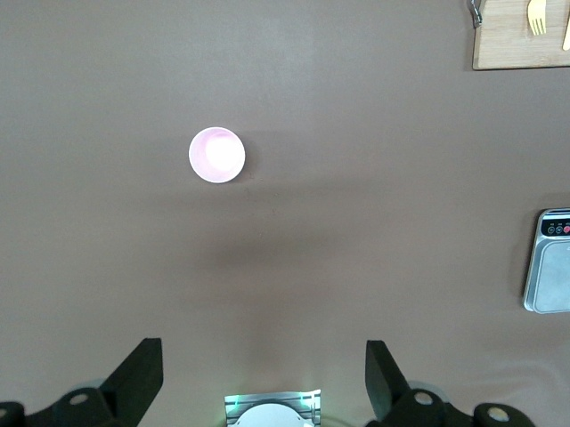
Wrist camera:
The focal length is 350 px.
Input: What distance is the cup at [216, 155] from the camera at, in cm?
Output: 53
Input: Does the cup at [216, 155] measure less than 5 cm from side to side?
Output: nope
